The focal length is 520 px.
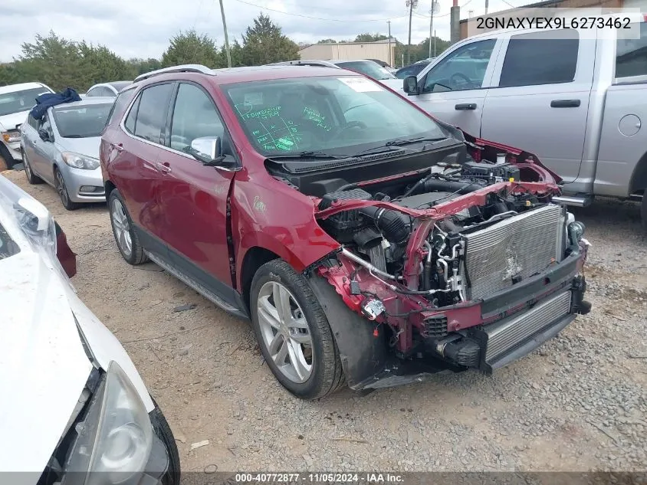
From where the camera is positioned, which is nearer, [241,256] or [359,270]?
[359,270]

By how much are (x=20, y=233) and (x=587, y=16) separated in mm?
5402

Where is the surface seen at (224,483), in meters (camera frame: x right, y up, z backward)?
(-0.48, -1.18, -2.52)

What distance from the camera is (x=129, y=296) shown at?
15.5ft

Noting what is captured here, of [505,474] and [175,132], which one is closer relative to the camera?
[505,474]

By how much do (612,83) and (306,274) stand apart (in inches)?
152

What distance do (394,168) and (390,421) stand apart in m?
1.51

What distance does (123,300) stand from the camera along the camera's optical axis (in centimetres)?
468

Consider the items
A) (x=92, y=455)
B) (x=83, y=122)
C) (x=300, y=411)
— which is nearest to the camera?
(x=92, y=455)

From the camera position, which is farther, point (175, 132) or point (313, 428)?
point (175, 132)

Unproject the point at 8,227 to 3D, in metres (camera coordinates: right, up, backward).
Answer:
(-1.67, 0.08, -2.73)

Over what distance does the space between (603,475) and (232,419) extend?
190cm

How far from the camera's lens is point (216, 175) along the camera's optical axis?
3324mm

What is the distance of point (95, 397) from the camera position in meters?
1.79

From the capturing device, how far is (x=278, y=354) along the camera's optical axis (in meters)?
3.11

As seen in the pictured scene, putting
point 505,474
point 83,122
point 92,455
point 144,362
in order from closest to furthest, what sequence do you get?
1. point 92,455
2. point 505,474
3. point 144,362
4. point 83,122

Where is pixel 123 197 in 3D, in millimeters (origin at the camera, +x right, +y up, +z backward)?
(-1898, 430, -4909)

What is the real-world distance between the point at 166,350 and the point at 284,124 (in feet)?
6.00

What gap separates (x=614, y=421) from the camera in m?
2.69

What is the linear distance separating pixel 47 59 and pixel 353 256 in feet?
139

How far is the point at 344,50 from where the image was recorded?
57.9 m

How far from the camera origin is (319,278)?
267 centimetres

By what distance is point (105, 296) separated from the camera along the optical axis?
4788 mm
